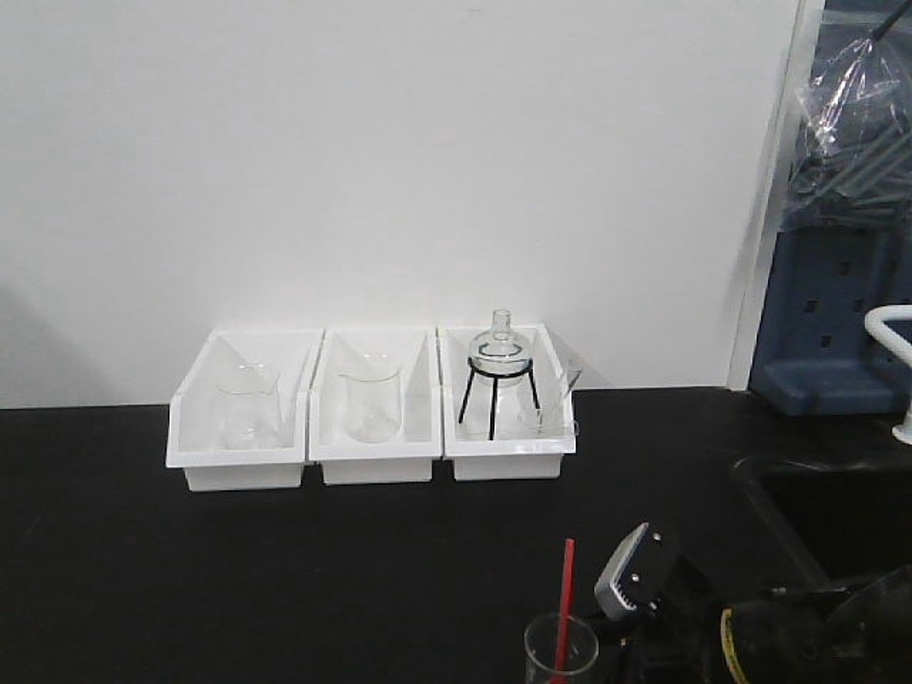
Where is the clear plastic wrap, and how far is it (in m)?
(854, 150), 0.857 m
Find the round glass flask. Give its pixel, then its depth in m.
(503, 359), 0.902 m
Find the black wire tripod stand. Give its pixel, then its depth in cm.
(498, 374), 86.8 cm
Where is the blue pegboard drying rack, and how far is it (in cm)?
(844, 257), 96.6 cm
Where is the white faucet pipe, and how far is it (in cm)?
(875, 321), 83.9 cm
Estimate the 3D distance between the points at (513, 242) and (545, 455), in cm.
30.2
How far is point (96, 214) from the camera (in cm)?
91.3
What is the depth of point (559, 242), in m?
0.960
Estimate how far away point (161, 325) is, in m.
0.985
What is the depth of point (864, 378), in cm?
99.2
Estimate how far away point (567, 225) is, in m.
0.947
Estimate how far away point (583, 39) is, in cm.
86.1
